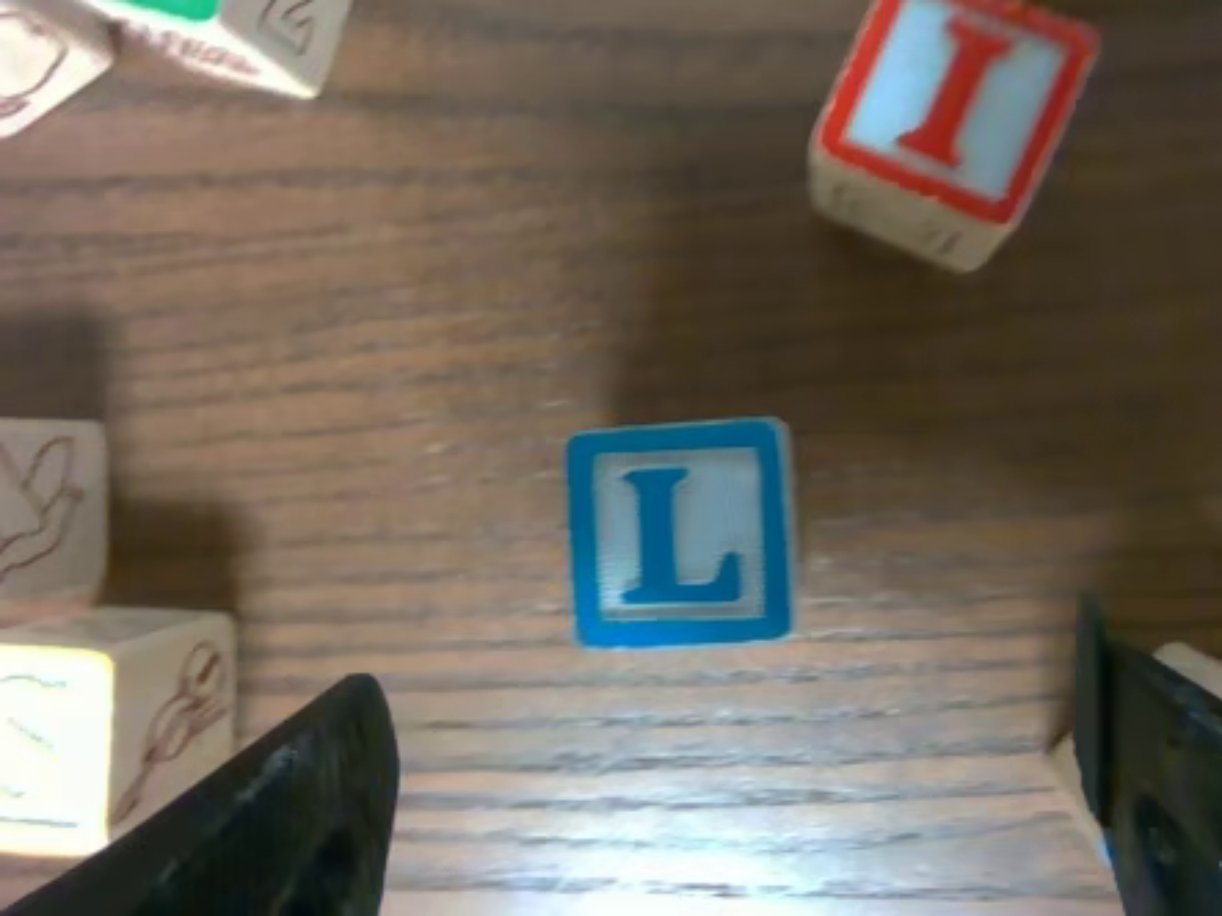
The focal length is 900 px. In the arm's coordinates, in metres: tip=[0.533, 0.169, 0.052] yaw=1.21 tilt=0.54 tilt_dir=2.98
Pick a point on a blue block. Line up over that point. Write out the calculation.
Blue block: pixel (682, 514)
Spot straight below the gripper: (752, 657)
Gap right in the picture: about -0.007 m
Gap up in the picture: about 0.024 m
Picture right, in the arm's axes = (cos(yaw), sin(yaw)) = (cos(1.21), sin(1.21)) = (0.353, 0.936)
Picture up, in the arm's axes = (-sin(yaw), cos(yaw)) = (-0.936, 0.353)
Move = gap right * picture right + gap up * picture up = -0.007 * (0.353, 0.936) + 0.024 * (-0.936, 0.353) = (-0.025, 0.002) m
Target = tip + move = (0.533, 0.169) + (-0.025, 0.002) = (0.508, 0.171) m
Distance to move = sqrt((-0.025)^2 + 0.002^2) = 0.025 m
Lined up to begin with (within 0.02 m)? 0.025 >= 0.02, so no
